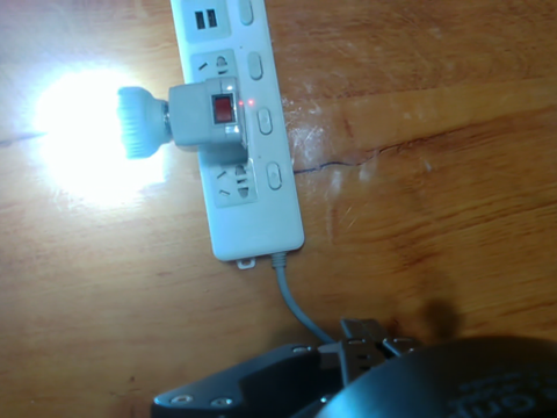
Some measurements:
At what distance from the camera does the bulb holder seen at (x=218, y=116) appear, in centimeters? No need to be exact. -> That's 33cm.
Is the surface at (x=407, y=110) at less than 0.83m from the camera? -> yes
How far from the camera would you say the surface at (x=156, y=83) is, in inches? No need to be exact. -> 17in.
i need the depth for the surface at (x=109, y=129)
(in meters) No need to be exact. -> About 0.43m.
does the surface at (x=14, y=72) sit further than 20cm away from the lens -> yes
